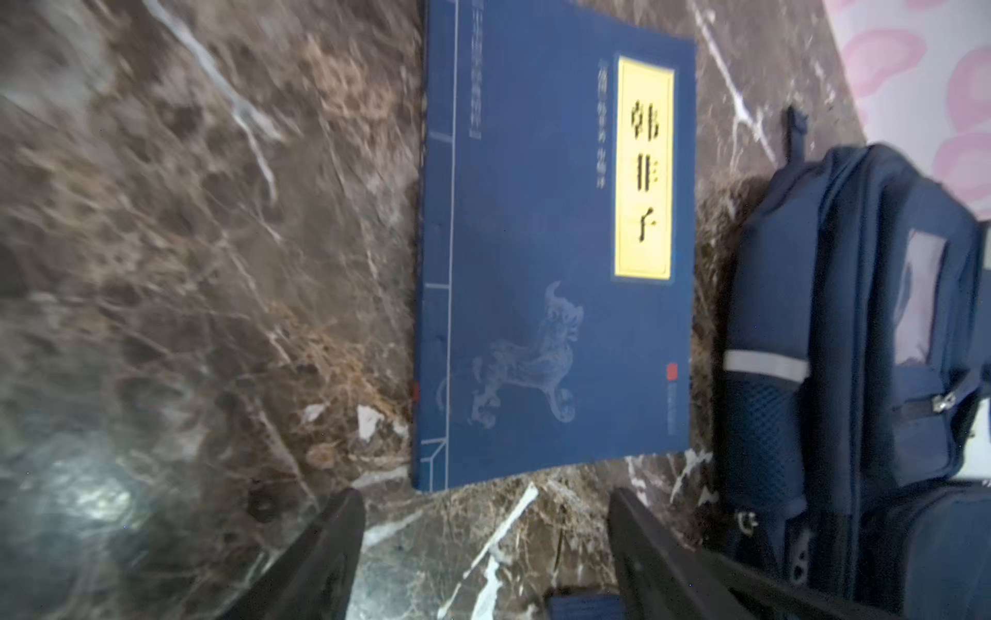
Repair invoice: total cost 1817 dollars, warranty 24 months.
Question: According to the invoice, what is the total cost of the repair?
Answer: The total cost of the repair is 1817 dollars.

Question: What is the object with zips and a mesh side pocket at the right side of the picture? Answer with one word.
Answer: Backpack

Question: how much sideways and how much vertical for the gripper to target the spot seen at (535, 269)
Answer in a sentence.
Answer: The gripper is lined up with the spot seen at (535, 269) once it moves 0.023 m to the right and 0.038 m up.

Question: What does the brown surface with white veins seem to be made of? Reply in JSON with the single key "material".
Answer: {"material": "marble"}

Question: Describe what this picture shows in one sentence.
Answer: A blue book with a yellow title label and a faint animal drawing on its cover lies on a brown marble-like surface beside a navy bag, with dark gripper fingers at the bottom edge.

